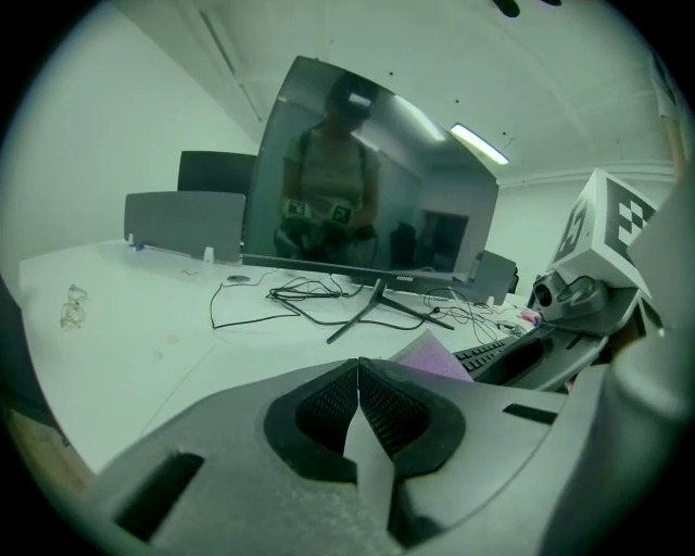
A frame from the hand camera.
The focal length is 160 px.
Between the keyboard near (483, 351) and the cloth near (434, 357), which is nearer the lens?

The cloth, by the look of it.

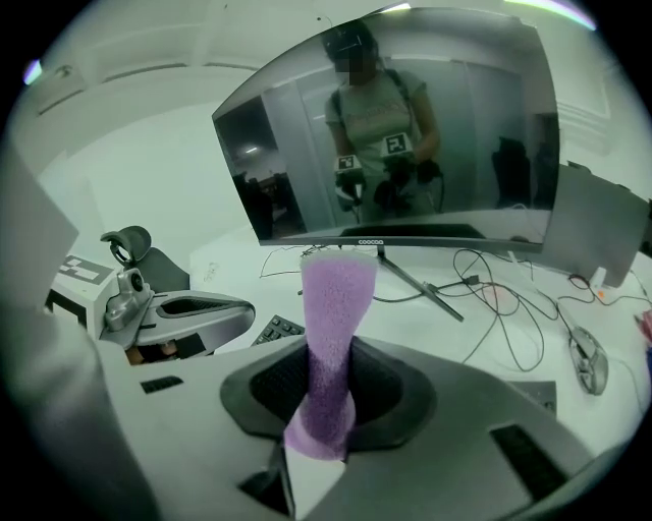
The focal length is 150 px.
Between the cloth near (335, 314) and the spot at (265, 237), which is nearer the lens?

The cloth near (335, 314), by the look of it.

